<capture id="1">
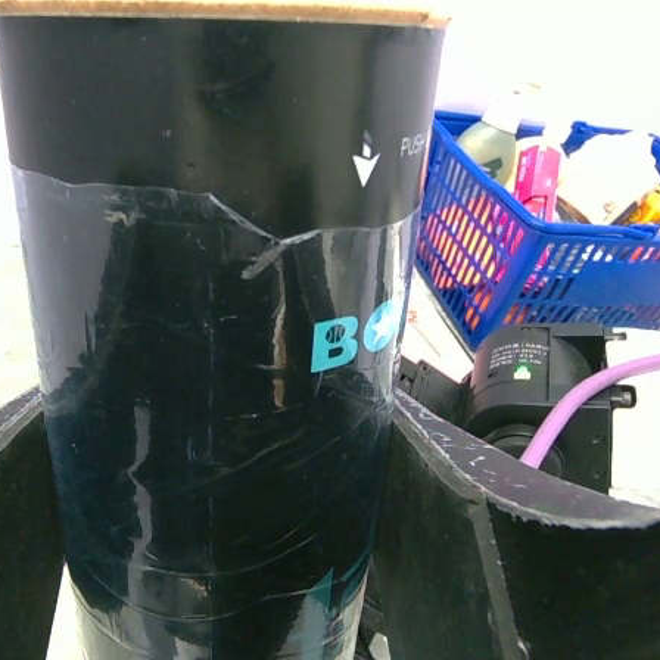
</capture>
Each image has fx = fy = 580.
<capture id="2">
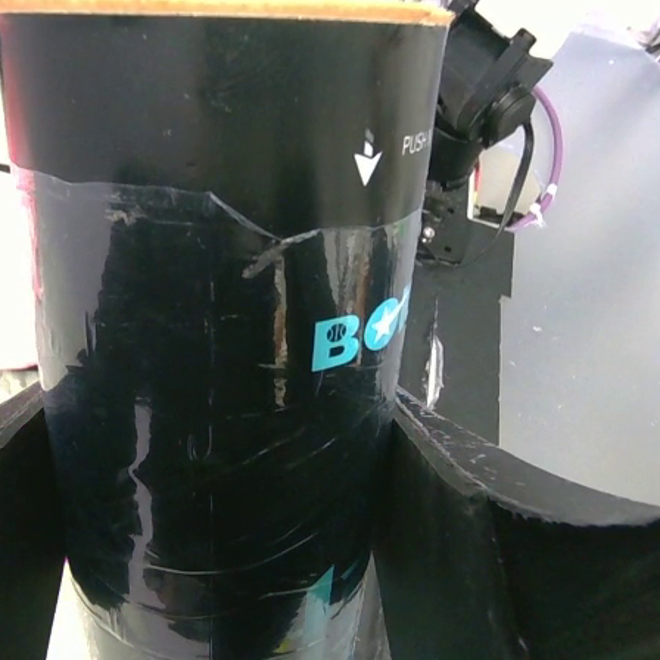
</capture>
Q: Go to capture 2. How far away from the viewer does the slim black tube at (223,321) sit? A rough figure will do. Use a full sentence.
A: Seen from the camera, the slim black tube at (223,321) lies at a depth of 7 centimeters.
